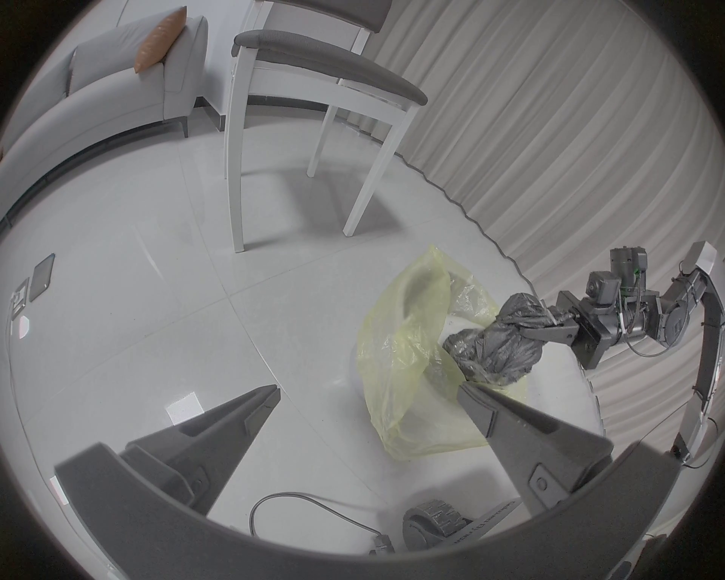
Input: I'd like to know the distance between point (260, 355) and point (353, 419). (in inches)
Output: Approx. 8.8 in
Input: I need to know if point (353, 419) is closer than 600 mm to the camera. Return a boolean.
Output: True
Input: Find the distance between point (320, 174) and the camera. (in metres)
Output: Approx. 0.783 m
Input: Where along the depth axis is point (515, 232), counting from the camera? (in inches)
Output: Approx. 43.0 in
